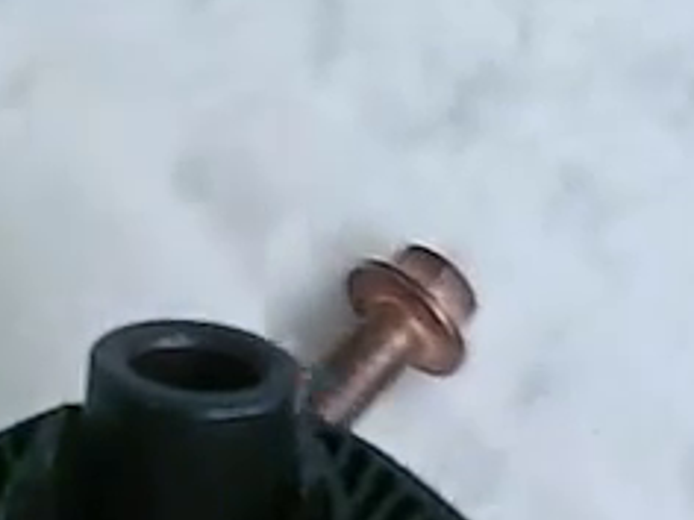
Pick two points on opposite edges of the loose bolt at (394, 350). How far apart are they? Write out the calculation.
Physical span ≈ 2.4 cm
Edges: (374, 405), (431, 250)
Span in the image = sqrt((431 - 374)^2 + (405 - 250)^2) = 165 px
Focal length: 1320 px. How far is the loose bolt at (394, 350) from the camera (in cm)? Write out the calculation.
Depth = focal length * physical span / span in the image = 1320 * 2.4 / 165 = 19.2 cm
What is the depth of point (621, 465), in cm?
19.9
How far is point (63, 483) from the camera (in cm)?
12.5
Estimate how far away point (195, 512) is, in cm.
12.0
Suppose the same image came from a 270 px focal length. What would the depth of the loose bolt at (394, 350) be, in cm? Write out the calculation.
Depth = focal length * physical span / span in the image = 270 * 2.4 / 165 = 3.9 cm
